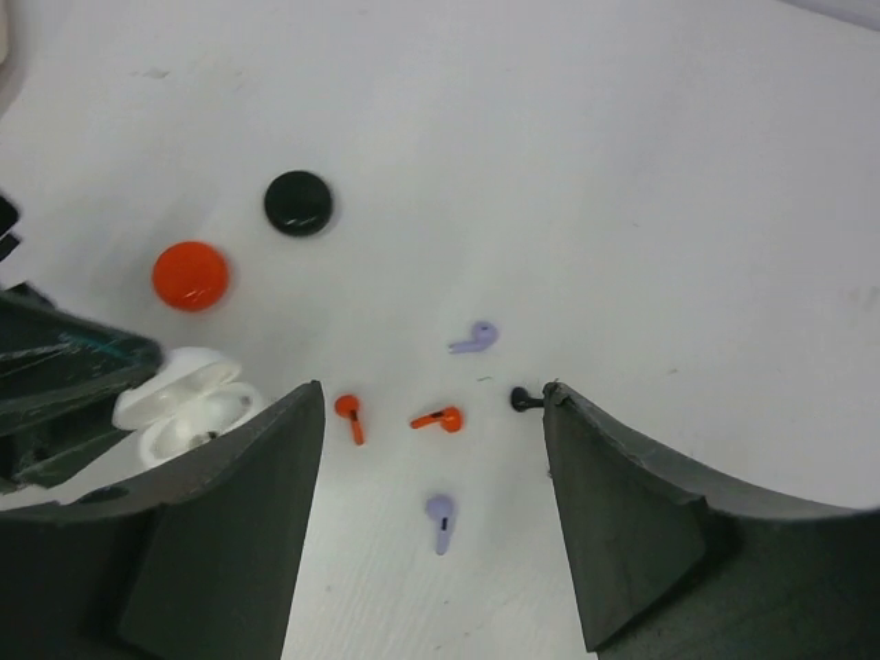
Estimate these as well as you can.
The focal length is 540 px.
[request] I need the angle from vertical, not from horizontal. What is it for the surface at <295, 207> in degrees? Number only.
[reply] 88
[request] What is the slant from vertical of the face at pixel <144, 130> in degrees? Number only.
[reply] 90
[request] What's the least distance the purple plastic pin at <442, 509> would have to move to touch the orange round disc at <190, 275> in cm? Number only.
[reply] 19.0
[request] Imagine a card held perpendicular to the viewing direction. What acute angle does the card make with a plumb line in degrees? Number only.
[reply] 74
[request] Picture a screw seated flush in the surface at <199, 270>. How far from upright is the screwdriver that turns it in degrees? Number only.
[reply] 6
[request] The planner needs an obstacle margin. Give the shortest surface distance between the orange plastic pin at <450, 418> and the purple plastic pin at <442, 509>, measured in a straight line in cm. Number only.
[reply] 3.9
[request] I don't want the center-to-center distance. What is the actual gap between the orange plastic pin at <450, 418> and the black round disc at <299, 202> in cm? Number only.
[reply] 14.5
